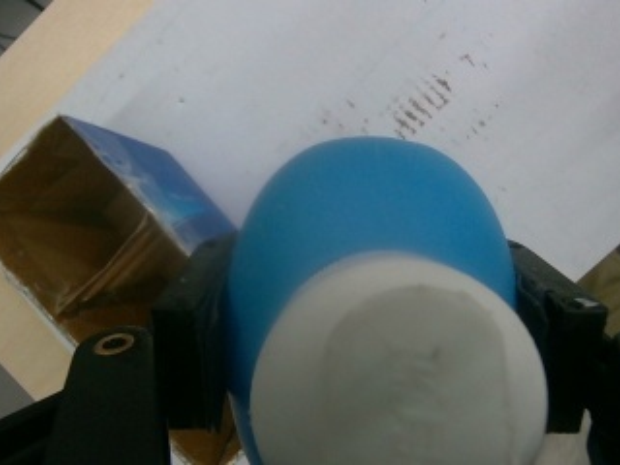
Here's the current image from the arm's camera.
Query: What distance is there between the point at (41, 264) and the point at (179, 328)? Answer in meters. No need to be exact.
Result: 0.30
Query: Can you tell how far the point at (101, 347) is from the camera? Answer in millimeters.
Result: 72
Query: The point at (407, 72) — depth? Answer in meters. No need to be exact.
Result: 0.42
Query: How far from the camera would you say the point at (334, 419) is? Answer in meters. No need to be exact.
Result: 0.06
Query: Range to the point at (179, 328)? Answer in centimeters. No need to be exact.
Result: 7
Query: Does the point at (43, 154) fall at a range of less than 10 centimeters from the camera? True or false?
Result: False.
